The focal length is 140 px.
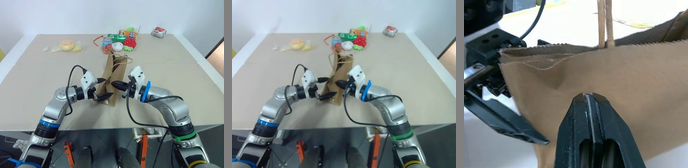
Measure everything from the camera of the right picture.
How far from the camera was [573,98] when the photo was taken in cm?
8.3

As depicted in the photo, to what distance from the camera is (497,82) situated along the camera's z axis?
0.13m

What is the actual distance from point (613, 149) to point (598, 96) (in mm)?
33

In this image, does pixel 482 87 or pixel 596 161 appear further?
pixel 482 87

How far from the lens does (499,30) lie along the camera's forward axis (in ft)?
0.43

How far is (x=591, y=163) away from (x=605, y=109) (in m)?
0.03

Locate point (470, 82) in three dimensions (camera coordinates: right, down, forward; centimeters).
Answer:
(-8.2, -0.1, 10.7)

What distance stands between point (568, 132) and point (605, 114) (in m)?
0.02

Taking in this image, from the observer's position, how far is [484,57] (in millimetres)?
113

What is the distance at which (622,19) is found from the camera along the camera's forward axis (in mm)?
450

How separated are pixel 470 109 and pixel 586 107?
9.0 centimetres

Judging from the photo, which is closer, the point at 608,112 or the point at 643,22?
the point at 608,112

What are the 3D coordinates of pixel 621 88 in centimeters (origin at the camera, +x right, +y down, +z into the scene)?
(3.6, 0.3, 10.4)

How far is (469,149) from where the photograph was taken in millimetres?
171

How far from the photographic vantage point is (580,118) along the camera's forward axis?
6.5 centimetres

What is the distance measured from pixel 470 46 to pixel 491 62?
22mm

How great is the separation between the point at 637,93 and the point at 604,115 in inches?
1.99

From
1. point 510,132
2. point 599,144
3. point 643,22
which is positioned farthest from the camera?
point 643,22

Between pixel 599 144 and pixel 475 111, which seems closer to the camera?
pixel 599 144

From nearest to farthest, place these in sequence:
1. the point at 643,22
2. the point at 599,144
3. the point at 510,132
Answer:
the point at 599,144 < the point at 510,132 < the point at 643,22

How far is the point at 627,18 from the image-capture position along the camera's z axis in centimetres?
43.9

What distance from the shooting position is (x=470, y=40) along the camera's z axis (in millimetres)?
123

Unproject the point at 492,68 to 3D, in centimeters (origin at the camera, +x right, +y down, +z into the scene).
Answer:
(-7.2, -1.4, 11.9)
